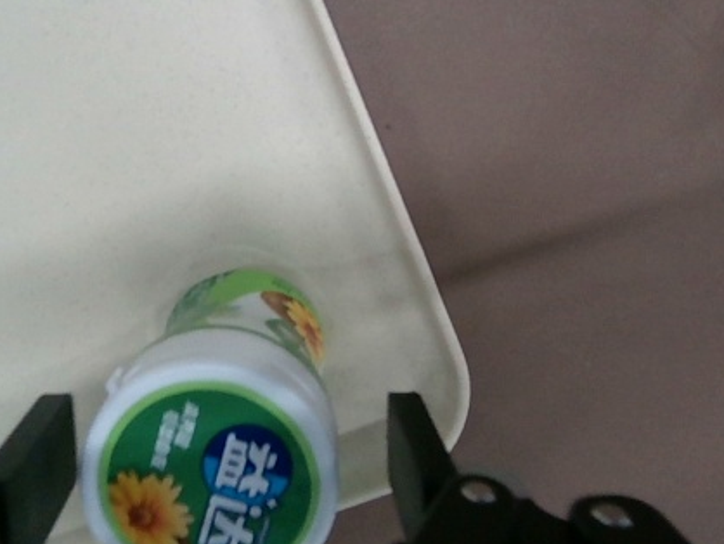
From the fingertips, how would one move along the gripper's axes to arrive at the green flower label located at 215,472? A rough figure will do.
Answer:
0.00 metres to the left; 0.00 metres down; 0.02 metres back
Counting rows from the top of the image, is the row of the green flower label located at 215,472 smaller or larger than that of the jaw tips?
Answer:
larger
